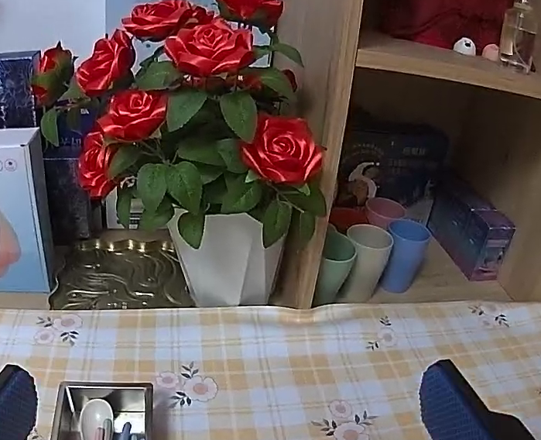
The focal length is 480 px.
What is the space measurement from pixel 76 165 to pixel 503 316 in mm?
718

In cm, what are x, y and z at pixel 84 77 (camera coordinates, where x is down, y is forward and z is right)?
(-14.6, 44.2, -18.6)

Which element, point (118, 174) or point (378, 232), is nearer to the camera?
point (118, 174)

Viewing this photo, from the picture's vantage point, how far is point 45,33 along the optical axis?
0.733 metres

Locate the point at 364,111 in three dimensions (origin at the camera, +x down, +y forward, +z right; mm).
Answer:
(-198, 852, 174)

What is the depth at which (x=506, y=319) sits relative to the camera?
684 mm

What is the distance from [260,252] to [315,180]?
0.118 m

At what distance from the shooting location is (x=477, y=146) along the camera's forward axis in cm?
88.4

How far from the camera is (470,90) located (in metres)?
0.895

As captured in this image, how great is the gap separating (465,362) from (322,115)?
37.9cm

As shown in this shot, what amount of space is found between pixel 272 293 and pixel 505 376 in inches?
14.16

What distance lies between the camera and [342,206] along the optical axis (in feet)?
2.661

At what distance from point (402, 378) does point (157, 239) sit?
468mm

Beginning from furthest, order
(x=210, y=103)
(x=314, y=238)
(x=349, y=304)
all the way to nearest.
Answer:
(x=349, y=304)
(x=314, y=238)
(x=210, y=103)

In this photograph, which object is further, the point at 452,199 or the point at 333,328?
the point at 452,199

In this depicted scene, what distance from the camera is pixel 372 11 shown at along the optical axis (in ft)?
2.521

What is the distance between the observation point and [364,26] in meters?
0.779

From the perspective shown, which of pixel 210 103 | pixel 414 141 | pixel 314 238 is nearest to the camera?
pixel 210 103

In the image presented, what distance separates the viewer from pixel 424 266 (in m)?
0.841

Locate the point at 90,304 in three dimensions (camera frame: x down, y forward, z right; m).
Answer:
(0.121, 0.642, -0.256)

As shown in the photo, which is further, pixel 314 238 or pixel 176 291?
pixel 176 291

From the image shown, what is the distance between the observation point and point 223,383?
1.704 feet

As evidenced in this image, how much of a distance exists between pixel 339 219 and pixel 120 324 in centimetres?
38.7
